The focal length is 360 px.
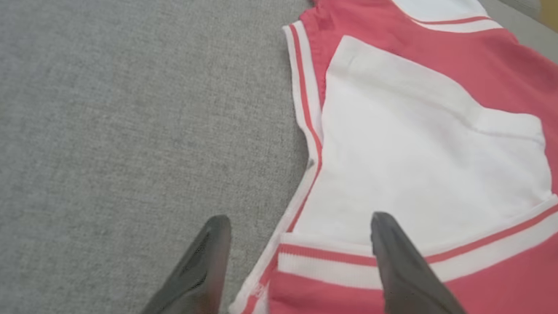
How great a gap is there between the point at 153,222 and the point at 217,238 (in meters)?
0.05

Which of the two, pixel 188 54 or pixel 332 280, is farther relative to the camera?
pixel 188 54

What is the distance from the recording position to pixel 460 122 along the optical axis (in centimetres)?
19.5

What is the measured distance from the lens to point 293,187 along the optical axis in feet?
0.51

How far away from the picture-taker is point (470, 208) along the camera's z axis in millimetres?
172

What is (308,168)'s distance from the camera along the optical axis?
15.7 cm

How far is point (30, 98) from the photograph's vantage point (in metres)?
0.14

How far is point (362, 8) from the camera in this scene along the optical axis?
8.98 inches

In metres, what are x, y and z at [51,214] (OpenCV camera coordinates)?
(-0.077, 0.020, 0.122)

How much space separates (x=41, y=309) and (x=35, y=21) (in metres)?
0.12

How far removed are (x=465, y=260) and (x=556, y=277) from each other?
0.208 feet

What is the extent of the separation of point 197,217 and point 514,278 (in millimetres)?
154

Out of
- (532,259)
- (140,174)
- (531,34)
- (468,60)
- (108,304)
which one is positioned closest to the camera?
(108,304)

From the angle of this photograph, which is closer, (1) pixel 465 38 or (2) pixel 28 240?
(2) pixel 28 240

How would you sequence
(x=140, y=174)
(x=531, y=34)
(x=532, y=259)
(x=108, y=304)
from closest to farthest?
(x=108, y=304) → (x=140, y=174) → (x=532, y=259) → (x=531, y=34)

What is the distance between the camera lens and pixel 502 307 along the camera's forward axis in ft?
0.51

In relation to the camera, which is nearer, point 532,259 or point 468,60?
point 532,259

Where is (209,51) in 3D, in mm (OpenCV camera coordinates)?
(-34, -51, 180)

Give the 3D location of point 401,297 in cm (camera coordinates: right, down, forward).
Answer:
(2.8, 3.2, 7.7)

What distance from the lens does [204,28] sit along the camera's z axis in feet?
0.61

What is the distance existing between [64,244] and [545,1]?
869 mm

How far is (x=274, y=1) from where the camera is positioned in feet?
0.72

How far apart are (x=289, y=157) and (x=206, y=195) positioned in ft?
0.14
